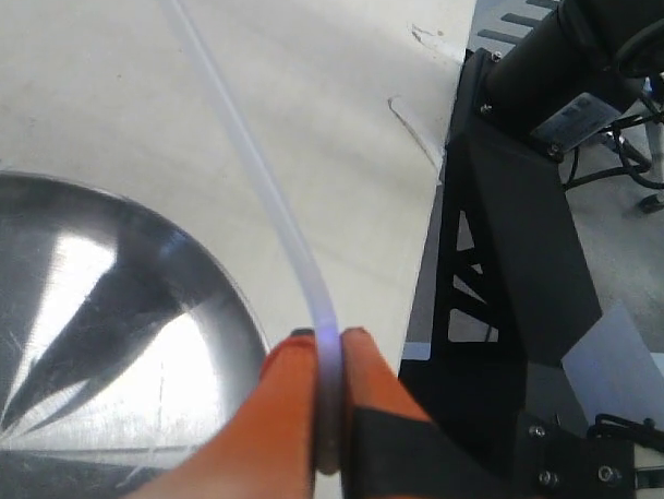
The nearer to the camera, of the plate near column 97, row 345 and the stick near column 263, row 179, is the plate.
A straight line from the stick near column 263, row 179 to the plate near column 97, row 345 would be 0.13m long.
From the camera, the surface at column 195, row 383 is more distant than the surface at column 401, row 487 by 0.21m.
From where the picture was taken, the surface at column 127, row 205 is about 0.28m away.
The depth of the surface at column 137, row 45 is 0.33m.
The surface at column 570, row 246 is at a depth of 0.43m.
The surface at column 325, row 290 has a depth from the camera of 0.32m.
